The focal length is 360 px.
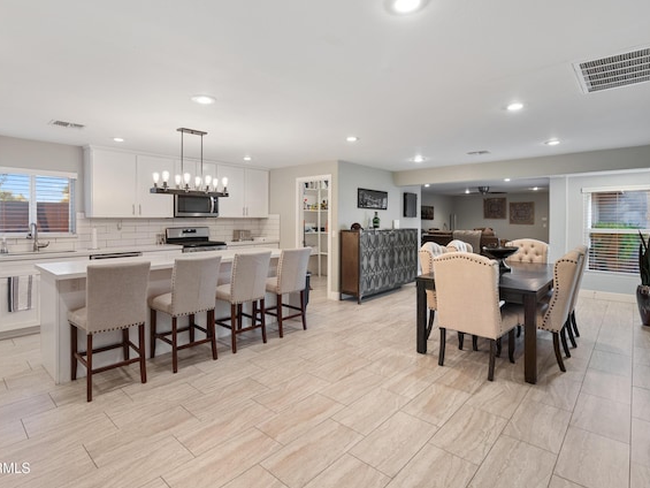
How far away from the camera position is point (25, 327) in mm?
4091

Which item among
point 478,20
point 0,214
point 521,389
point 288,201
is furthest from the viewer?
point 288,201

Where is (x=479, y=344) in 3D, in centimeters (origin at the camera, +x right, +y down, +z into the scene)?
(164, 108, 394)

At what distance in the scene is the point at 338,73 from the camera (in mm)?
2554

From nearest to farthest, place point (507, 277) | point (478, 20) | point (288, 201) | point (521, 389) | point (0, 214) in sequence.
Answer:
1. point (478, 20)
2. point (521, 389)
3. point (507, 277)
4. point (0, 214)
5. point (288, 201)

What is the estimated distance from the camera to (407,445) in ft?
7.02

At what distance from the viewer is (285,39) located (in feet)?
6.89

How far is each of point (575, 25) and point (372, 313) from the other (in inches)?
156

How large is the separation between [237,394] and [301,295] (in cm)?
183

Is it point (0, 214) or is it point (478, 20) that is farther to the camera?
point (0, 214)

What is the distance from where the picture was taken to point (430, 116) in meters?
3.60

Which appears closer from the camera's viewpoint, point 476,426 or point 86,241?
point 476,426

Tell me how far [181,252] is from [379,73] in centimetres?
410

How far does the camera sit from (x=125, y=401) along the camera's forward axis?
2614 millimetres

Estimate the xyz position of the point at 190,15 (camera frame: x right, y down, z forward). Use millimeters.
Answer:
(-688, -1164, 1846)

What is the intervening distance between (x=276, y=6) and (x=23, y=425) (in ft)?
9.54

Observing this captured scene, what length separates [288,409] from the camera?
2547 mm

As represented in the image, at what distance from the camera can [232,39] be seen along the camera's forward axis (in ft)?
6.88

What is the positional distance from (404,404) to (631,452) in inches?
50.1

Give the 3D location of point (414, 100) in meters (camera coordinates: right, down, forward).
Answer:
(0.76, -1.22, 3.14)

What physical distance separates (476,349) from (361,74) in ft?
9.42

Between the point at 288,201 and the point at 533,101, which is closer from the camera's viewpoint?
the point at 533,101

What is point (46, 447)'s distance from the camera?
206cm
